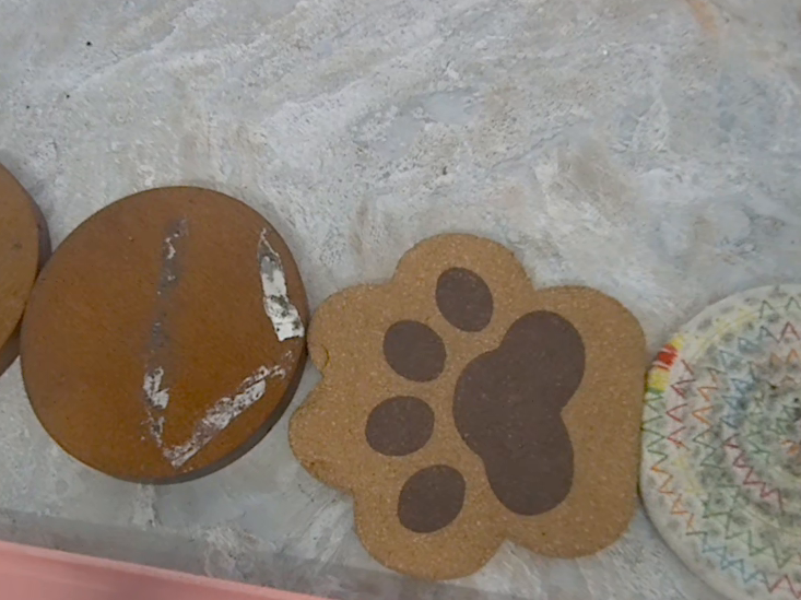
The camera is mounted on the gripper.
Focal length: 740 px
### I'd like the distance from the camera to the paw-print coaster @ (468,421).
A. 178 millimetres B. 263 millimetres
B

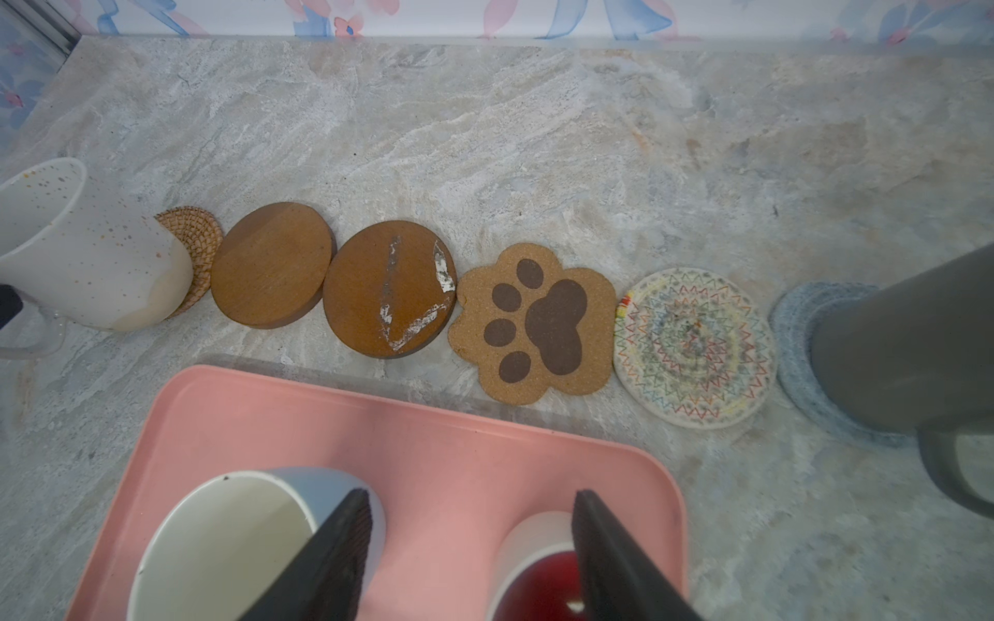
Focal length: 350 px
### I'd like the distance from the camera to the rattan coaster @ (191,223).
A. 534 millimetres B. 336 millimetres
B

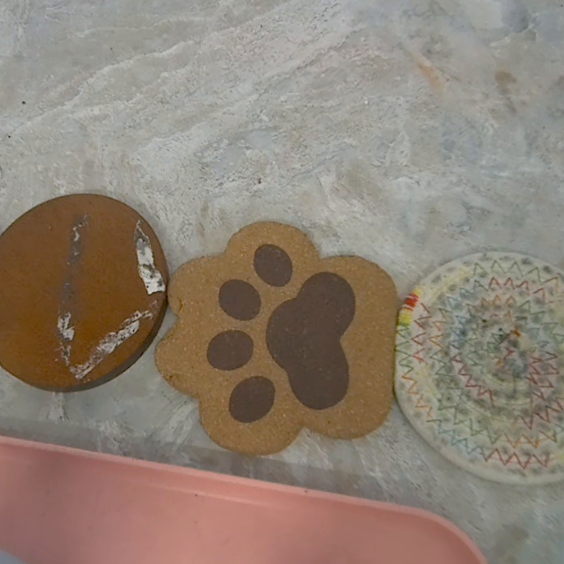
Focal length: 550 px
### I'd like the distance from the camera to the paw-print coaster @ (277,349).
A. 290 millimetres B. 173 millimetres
A

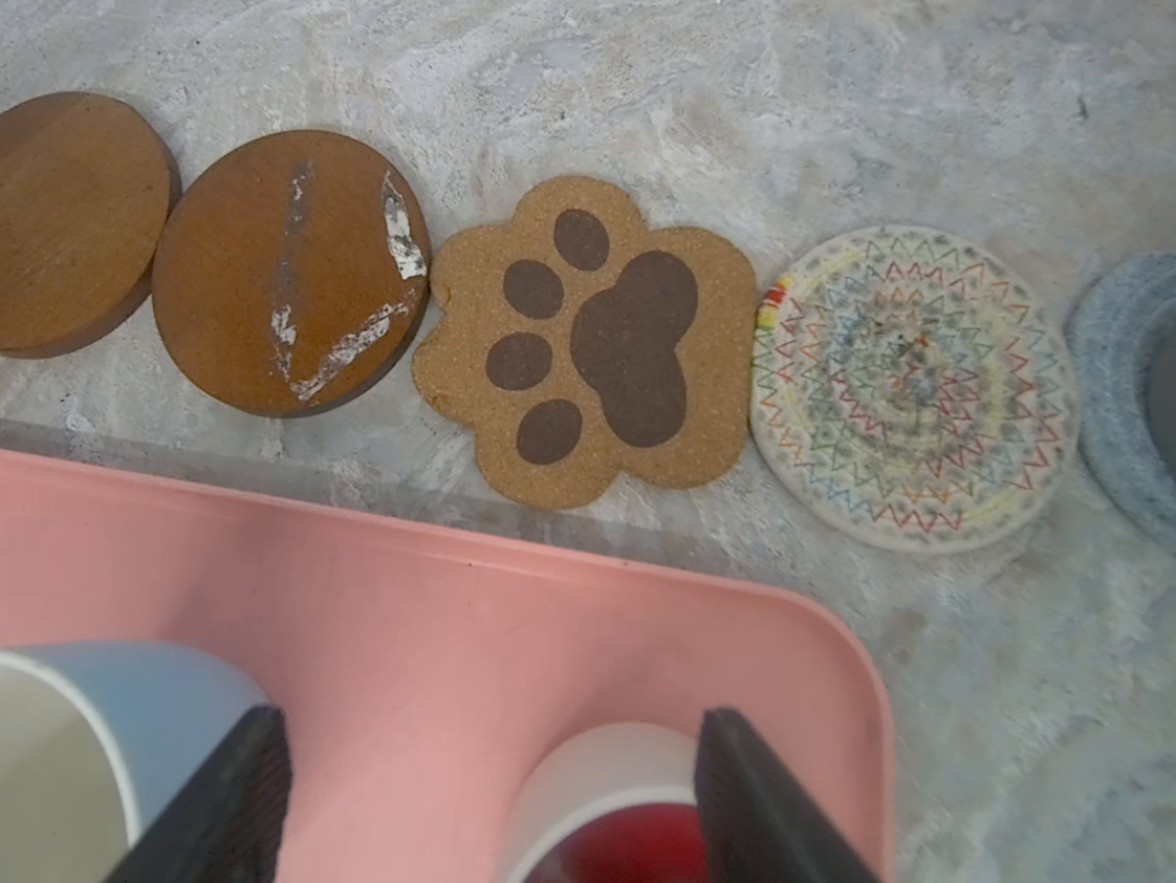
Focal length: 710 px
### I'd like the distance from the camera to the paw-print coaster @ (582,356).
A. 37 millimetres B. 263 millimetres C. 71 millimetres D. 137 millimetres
B

